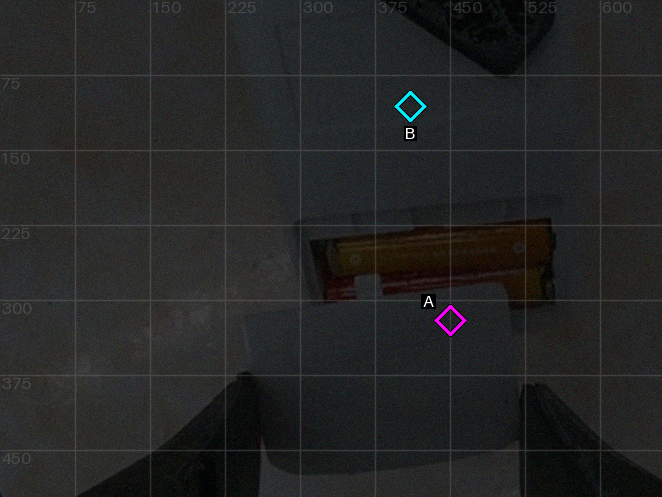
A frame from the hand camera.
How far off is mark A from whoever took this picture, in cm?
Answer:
Roughly 14.3 centimetres
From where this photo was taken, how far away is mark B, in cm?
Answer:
Roughly 12.8 centimetres
